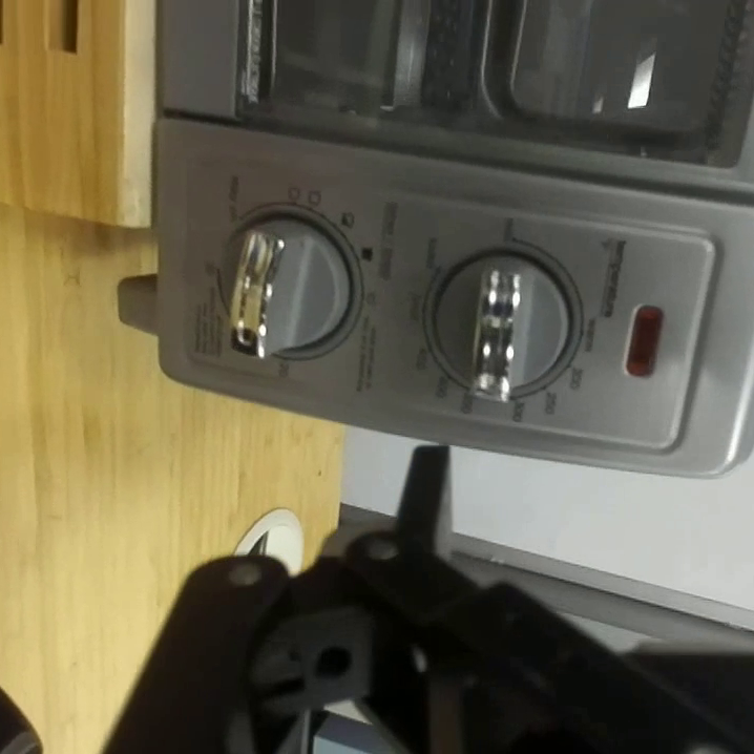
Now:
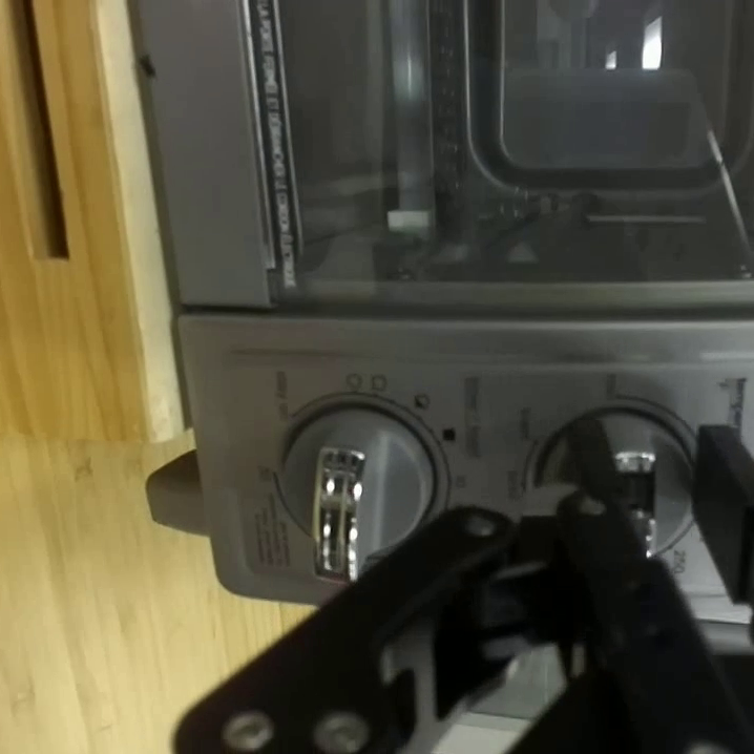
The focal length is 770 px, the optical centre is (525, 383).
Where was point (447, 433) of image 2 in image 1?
[366, 252]
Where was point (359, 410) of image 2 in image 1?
[295, 221]
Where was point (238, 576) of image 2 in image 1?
[177, 363]
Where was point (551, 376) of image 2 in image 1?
[460, 213]
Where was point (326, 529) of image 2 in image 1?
[247, 308]
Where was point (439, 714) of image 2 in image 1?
on the gripper
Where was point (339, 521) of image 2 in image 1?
[259, 302]
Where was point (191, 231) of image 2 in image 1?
[178, 43]
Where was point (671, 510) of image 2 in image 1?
[542, 348]
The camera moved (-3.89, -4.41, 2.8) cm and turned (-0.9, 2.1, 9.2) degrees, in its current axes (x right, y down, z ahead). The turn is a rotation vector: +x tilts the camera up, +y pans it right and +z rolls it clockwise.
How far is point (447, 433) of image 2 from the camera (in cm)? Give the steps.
In image 1: (366, 252)
Lens distortion: small
With the camera's turn undone = (366, 252) rotated by (0.9, -2.1, -9.2) degrees = (316, 268)
Shift in y = 268 - 433 = -165 px
Pixels from centre = 268 - 383 = -115 px
Depth = (focal length · move down - pixels from centre · move ahead) / shift = (770 · (-4.41) - (-115) · 2.8) / (-165) = (-3395.7 - (-322)) / (-165) = -3073.7 / (-165) = 18.6 cm
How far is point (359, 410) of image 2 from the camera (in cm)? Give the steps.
In image 1: (295, 221)
Lens distortion: small
With the camera's turn undone = (295, 221) rotated by (0.9, -2.1, -9.2) degrees = (239, 248)
Shift in y = 248 - 410 = -162 px
Pixels from centre = 248 - 383 = -135 px
Depth = (focal length · move down - pixels from centre · move ahead) / shift = (770 · (-4.41) - (-135) · 2.8) / (-162) = (-3395.7 - (-378)) / (-162) = -3017.7 / (-162) = 18.6 cm
